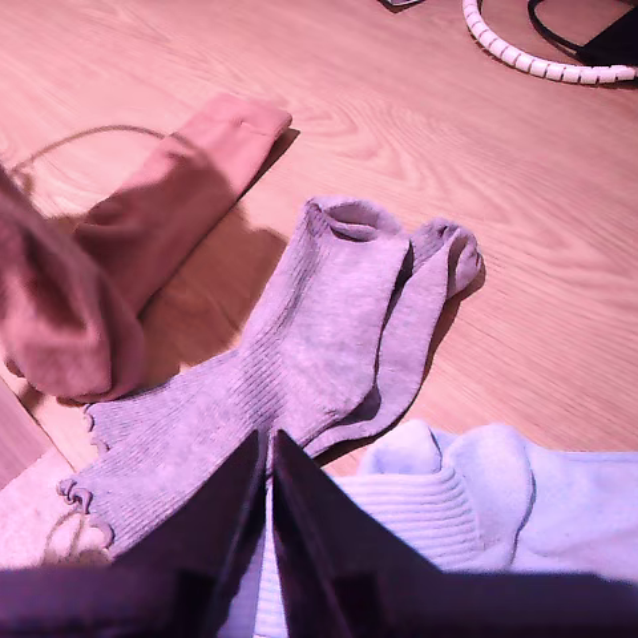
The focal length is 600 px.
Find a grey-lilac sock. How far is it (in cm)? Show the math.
Location: (298, 372)
Edge pixels: (98, 526), (404, 236)
Apparent size = √((404 − 98)² + (526 − 236)²) = 422 px
Actual size ≈ 21.5 cm
Depth = focal length × actual size ÷ apparent size = 600 × 21.5 ÷ 422 = 30.6 cm
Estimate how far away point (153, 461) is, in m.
0.30
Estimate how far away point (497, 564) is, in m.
0.24
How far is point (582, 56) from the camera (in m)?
0.44
